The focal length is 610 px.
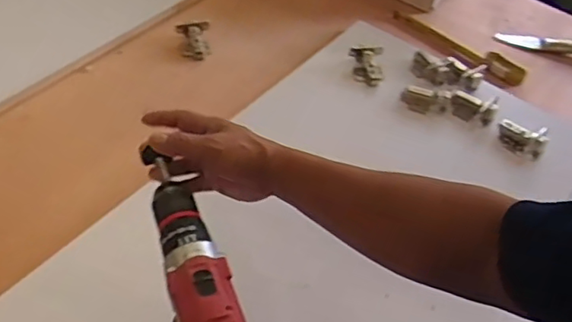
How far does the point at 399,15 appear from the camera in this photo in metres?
1.210

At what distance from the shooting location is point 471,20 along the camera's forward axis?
1.213m

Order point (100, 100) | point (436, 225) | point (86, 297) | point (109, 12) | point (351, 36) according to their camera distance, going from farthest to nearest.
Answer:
point (109, 12) > point (351, 36) > point (100, 100) > point (86, 297) > point (436, 225)

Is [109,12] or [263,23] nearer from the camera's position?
[263,23]

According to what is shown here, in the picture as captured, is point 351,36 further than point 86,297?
Yes

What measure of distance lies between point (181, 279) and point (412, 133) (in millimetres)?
604

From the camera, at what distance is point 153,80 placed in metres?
1.019

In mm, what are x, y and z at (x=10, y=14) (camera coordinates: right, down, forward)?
(-563, -301, 1248)

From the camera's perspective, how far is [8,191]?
864mm

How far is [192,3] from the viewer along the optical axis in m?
1.097

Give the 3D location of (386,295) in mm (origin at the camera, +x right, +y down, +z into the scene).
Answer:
(126, 171, 773)

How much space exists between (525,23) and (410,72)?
1.194 feet

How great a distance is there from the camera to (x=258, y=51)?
110.4 centimetres

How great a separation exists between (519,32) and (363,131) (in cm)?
43.6

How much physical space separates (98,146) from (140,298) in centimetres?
30.2

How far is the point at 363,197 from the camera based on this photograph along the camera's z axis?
1.819ft

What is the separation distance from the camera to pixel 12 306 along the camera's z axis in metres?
0.724

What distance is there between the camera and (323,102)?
39.68 inches

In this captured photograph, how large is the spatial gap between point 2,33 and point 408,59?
2.676 ft

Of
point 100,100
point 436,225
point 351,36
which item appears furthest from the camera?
point 351,36

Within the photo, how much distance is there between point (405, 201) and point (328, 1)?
2.492ft

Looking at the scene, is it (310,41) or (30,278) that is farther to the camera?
(310,41)

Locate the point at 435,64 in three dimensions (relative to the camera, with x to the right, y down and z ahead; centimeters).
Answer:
(25.6, -16.6, 104.6)
